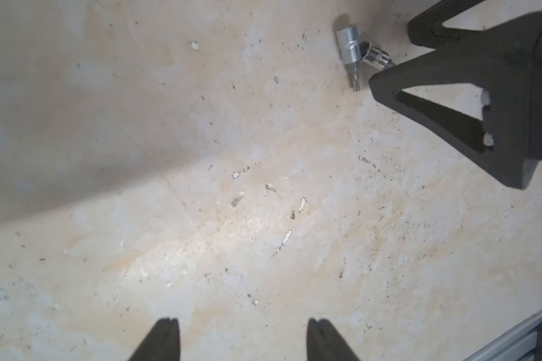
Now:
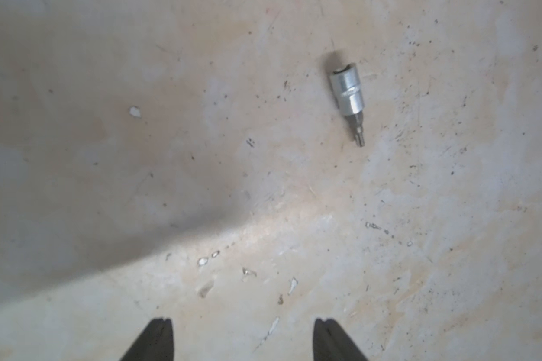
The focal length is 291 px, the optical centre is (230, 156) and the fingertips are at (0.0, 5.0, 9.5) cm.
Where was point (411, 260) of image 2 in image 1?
[392, 192]
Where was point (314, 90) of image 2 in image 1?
[324, 43]
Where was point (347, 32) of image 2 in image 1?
[349, 0]
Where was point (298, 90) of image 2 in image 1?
[312, 41]
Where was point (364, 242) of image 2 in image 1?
[357, 173]
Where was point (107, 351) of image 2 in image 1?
[159, 244]
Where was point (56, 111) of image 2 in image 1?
[139, 39]
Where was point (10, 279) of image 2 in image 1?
[92, 173]
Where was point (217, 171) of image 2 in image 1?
[251, 100]
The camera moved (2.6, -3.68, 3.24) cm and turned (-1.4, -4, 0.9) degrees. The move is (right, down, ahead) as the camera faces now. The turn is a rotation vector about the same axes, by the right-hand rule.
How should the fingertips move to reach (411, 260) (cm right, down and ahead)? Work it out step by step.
Same point in image 1: (392, 192)
Lens distortion: small
With the camera's turn undone = (392, 192) rotated by (1.4, 4, -0.9) degrees = (420, 183)
Parallax in y = 183 - 260 = -77 px
Pixels from centre = 183 - 156 = 27 px
Depth = (focal length × move down - pixels from centre × move ahead) / parallax = (291 × (-3.68) - 27 × 3.24) / (-77) = (-1070.88 - 87.48) / (-77) = -1158.36 / (-77) = 15.0 cm
Right of the camera ≈ 9.2 cm
Down from the camera ≈ 5.0 cm
From the fingertips = (right, down, depth) - fingertips = (9.2, 5.0, 15.0) - (0.0, 5.0, 9.5) = (9.2, 0.0, 5.5) cm
If I closed now, would that point be between the fingertips? no
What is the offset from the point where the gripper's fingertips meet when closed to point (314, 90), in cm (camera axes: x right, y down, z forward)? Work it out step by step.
Same point in image 1: (324, 43)
Lens distortion: small, but non-square pixels can throw off triangulation
Depth by eye ≈ 12.0 cm
Right of the camera ≈ 3.5 cm
Down from the camera ≈ -2.5 cm
From the fingertips = (right, down, depth) - fingertips = (3.5, -2.5, 12.0) - (0.0, 5.0, 9.5) = (3.5, -7.5, 2.5) cm
If I closed now, would that point be between the fingertips? no
